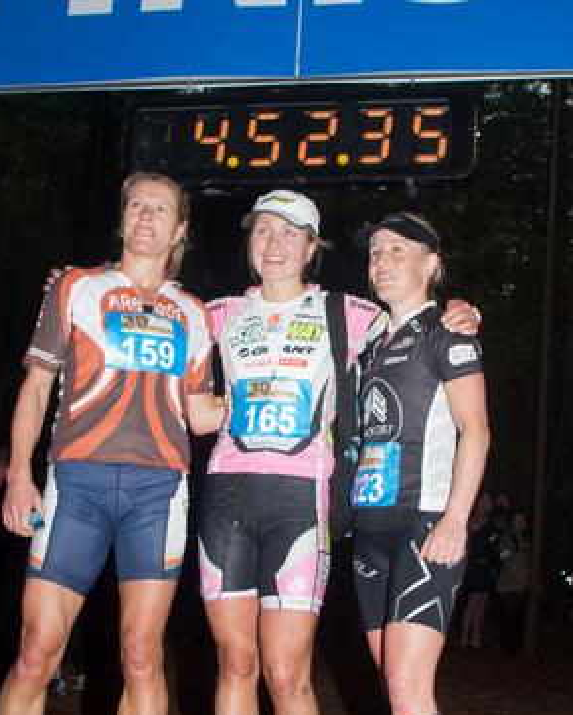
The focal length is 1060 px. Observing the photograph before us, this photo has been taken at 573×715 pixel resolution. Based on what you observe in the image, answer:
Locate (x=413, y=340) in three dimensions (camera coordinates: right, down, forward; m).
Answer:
(0.47, -0.06, 3.94)

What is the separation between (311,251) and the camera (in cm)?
435

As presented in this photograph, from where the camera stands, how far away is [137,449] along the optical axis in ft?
13.0

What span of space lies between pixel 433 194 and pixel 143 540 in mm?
21171

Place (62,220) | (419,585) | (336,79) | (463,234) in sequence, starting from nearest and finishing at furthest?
(419,585)
(336,79)
(62,220)
(463,234)

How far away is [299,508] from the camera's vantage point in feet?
12.8

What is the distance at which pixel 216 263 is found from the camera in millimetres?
9039

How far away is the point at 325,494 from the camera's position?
157 inches

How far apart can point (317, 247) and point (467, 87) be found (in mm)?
2824

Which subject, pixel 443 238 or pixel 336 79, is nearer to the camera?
pixel 336 79

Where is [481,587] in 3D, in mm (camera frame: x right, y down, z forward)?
(2611, 3088, 14080)

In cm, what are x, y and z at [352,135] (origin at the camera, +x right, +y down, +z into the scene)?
(42, -140, 676)

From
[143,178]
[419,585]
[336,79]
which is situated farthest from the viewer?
[336,79]

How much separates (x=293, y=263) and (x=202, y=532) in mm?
1120

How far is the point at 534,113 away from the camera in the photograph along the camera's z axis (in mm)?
24203

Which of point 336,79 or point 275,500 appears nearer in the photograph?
point 275,500

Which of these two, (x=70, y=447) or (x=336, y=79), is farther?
(x=336, y=79)

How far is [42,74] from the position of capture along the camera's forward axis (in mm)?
5693

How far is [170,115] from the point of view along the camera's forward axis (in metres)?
7.02

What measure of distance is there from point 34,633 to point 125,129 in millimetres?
4127

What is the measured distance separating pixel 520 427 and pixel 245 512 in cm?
3053

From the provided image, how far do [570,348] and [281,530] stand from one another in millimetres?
25153

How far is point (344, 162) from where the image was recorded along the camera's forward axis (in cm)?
676
